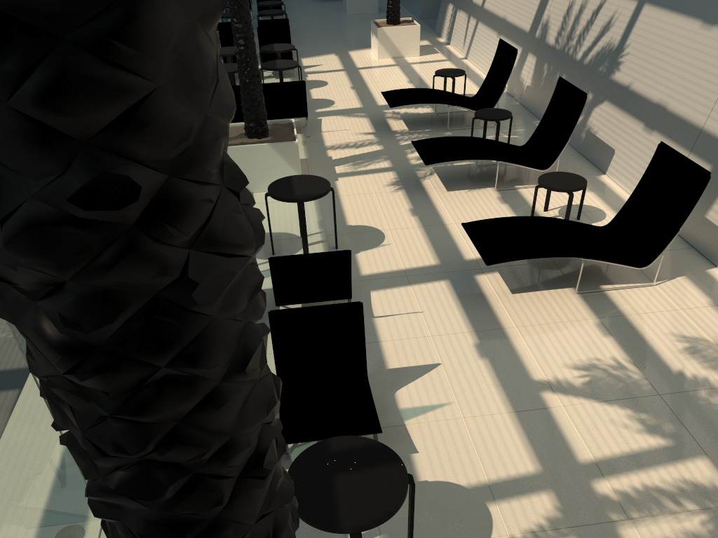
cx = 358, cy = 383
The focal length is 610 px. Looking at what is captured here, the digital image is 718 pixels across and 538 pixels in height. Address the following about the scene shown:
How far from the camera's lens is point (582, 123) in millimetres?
9189

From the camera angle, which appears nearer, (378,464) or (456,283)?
(378,464)

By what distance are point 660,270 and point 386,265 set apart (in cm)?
292

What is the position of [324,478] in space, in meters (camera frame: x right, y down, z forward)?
(-0.19, 0.53, 3.39)

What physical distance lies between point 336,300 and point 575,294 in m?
2.42

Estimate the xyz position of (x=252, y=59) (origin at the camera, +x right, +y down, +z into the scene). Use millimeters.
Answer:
(-1360, -4109, 7775)

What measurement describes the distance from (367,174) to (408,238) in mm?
2114

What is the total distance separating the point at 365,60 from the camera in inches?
560

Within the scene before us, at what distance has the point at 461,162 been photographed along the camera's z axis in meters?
9.06

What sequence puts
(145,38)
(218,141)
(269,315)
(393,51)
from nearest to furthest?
1. (145,38)
2. (218,141)
3. (269,315)
4. (393,51)

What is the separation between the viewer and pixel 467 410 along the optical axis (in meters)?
4.90

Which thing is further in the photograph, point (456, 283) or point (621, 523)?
point (456, 283)

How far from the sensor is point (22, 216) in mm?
435

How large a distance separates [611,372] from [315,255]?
2710mm

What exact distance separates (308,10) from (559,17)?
12447 mm

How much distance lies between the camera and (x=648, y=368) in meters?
5.24

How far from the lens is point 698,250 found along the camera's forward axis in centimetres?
676

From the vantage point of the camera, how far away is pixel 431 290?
6.33 metres

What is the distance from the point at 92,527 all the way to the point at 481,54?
13.0 m

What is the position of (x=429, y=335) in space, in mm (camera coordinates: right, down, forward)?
(658, -437, 5712)

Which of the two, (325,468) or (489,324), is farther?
(489,324)

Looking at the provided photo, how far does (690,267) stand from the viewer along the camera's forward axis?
6.52 meters

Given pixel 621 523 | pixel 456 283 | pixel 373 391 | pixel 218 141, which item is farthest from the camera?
pixel 456 283
